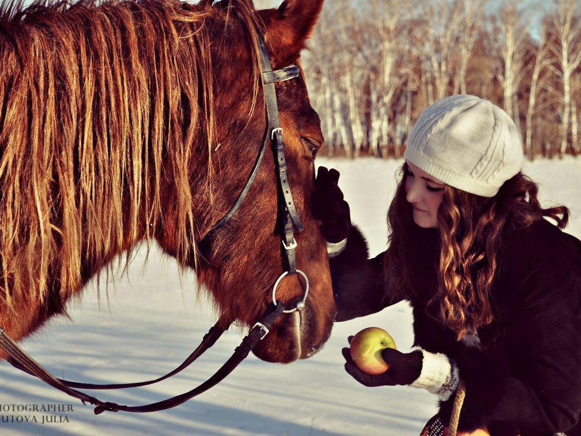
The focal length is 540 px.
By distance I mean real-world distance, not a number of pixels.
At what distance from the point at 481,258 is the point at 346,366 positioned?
0.57 metres

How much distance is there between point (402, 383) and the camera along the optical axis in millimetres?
1664

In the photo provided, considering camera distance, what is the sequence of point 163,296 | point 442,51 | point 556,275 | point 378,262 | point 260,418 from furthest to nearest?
point 442,51 > point 163,296 > point 260,418 > point 378,262 > point 556,275

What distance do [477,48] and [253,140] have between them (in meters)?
33.4

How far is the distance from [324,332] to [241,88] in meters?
0.80

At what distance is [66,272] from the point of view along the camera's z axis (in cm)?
142

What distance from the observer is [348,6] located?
28.5 meters

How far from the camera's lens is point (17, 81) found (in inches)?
51.7

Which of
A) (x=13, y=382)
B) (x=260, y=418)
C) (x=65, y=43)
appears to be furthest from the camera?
(x=13, y=382)

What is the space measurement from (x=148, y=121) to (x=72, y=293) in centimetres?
53

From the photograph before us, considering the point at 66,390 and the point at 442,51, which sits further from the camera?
the point at 442,51

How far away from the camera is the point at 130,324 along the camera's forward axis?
192 inches

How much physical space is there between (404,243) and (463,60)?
26.0 meters

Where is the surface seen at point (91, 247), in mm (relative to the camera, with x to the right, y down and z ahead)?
(-534, 79, 1453)

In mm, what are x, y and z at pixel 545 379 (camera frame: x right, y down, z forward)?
(758, 482, 1589)

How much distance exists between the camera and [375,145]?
2745 cm

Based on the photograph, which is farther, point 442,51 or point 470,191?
point 442,51

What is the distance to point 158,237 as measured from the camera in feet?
5.19

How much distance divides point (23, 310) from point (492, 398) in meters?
1.35

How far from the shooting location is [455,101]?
1.88m

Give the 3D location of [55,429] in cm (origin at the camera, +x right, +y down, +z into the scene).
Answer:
(-133, 120, 307)

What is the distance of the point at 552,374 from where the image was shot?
5.19 ft
